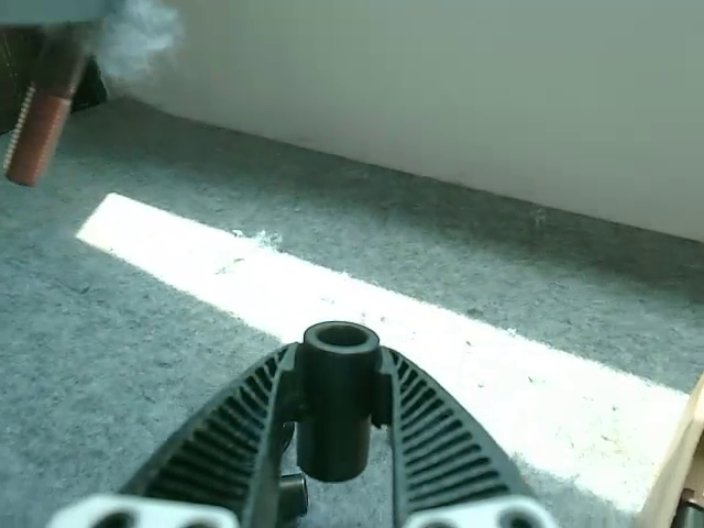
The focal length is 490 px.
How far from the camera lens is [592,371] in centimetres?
29.6

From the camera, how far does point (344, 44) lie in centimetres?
47.8

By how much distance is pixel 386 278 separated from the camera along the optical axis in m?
0.37

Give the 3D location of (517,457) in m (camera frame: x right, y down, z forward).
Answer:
(0.077, 0.096, 0.249)

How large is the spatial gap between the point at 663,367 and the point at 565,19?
26.0 centimetres

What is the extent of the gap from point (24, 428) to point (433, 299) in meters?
0.25

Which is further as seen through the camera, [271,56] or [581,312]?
[271,56]

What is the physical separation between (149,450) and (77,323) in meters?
0.12

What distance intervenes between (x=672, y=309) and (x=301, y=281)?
25.9cm

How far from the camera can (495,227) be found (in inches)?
16.78

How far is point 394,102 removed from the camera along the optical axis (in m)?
0.48

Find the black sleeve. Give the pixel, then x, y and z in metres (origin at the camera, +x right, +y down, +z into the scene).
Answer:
[336, 397], at (-0.006, 0.030, 0.112)

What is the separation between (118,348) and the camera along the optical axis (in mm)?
310

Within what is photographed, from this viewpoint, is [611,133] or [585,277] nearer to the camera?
[585,277]

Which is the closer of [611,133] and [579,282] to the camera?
[579,282]

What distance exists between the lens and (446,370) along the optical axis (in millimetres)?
295

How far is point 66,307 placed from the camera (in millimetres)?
341

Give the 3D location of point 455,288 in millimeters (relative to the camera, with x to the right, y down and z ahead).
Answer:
(66, 17, 359)
